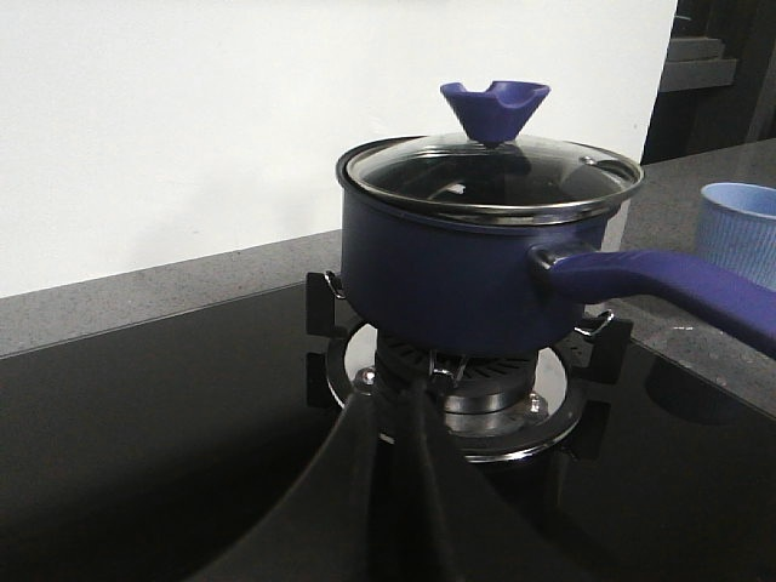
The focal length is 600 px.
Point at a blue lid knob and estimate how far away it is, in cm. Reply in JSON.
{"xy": [494, 107], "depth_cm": 29.9}
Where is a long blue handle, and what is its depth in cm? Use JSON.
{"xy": [680, 286], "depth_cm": 22.7}
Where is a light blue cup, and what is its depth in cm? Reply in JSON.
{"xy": [741, 230], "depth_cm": 46.3}
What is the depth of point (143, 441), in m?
0.347
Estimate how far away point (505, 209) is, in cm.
26.2
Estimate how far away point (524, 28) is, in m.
0.669
